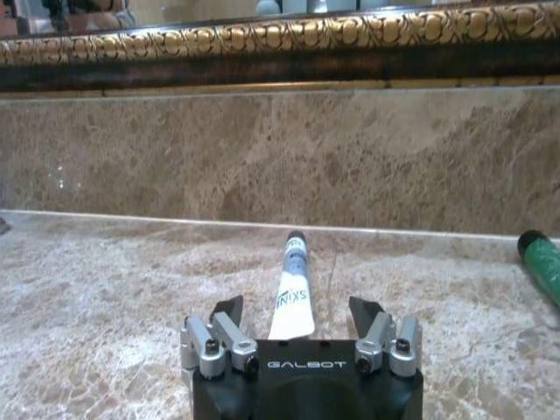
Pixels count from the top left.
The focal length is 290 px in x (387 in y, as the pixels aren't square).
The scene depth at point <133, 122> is 36.3 centimeters.
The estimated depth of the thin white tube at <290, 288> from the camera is 22.6 centimeters.
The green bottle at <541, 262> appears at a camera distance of 24.8 centimeters.
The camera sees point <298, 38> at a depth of 29.4 centimeters.
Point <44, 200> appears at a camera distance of 41.7 centimeters.
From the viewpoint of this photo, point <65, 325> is 22.7 centimeters away.
